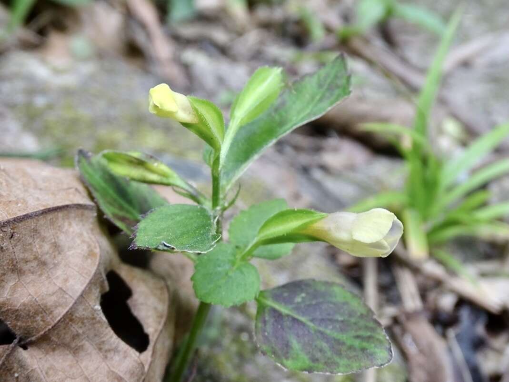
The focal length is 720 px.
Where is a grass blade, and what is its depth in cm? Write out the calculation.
Position in the image: (434, 77)
Edges: (417, 131), (456, 11)
Apparent size = √((456 - 417)² + (131 - 11)²) = 126 px
Actual size ≈ 4.5 cm
Depth = focal length · actual size / apparent size = 720 · 4.5 / 126 = 25.7 cm
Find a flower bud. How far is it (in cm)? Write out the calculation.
Position in the image: (360, 232)
Edges: (303, 229), (401, 234)
Apparent size = √((401 - 303)² + (234 - 229)²) = 98 px
Actual size ≈ 1.4 cm
Depth = focal length · actual size / apparent size = 720 · 1.4 / 98 = 10.3 cm
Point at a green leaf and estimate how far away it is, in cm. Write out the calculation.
Position in the image: (319, 328)
Edges: (256, 312), (391, 349)
Apparent size = √((391 - 256)² + (349 - 312)²) = 140 px
Actual size ≈ 2.2 cm
Depth = focal length · actual size / apparent size = 720 · 2.2 / 140 = 11.3 cm
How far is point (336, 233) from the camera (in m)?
0.107
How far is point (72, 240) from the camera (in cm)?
11.2
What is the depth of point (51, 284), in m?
0.107
